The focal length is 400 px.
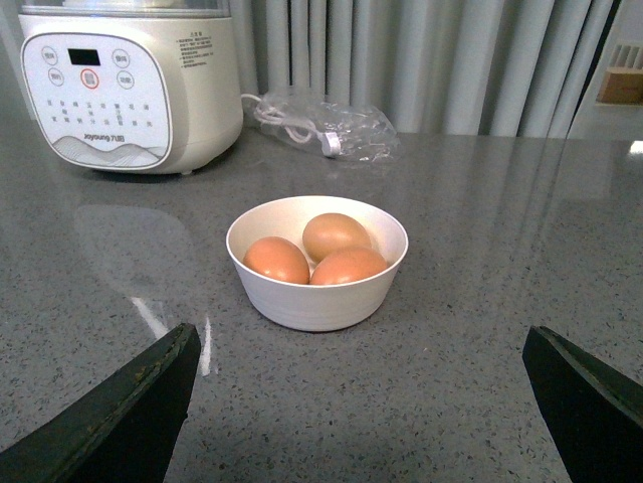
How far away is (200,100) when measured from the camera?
43.0 centimetres

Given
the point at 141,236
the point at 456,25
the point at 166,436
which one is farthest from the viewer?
the point at 456,25

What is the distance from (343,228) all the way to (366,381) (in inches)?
4.32

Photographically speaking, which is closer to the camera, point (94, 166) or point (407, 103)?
point (94, 166)

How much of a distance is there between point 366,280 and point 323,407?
0.071m

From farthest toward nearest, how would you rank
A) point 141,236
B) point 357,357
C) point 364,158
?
1. point 364,158
2. point 141,236
3. point 357,357

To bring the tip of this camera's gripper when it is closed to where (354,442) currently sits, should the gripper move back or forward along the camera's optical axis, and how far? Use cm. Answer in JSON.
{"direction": "forward", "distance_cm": 8.9}

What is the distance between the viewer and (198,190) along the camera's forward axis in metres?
0.450

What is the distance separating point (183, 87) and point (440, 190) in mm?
304

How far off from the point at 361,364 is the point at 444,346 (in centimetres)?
5.5

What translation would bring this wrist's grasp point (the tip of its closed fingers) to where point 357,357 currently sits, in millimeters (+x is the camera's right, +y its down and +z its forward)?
(13, 43, 136)

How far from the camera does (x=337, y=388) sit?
0.709 feet

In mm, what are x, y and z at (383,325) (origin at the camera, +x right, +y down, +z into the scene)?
(40, 51, 261)

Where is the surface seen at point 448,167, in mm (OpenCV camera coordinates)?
(171, -107, 540)

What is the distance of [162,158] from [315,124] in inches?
9.63

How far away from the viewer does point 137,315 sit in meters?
0.265

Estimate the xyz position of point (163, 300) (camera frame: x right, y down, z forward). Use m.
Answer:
(-0.111, 0.038, 0.279)

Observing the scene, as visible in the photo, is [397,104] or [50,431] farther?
[397,104]

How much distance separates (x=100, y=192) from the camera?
43.8 cm

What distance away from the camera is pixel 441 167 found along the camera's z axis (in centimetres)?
54.0

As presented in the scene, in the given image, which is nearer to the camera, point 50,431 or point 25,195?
point 50,431

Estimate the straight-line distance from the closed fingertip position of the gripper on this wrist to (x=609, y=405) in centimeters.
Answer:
5.3

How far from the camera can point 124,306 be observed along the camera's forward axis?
273 millimetres

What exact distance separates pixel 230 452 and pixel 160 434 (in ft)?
0.381

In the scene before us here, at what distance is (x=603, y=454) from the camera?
0.247 feet

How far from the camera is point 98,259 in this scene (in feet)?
1.063

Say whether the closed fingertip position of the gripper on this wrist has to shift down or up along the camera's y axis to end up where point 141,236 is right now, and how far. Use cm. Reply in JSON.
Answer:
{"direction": "up", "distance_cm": 3.1}
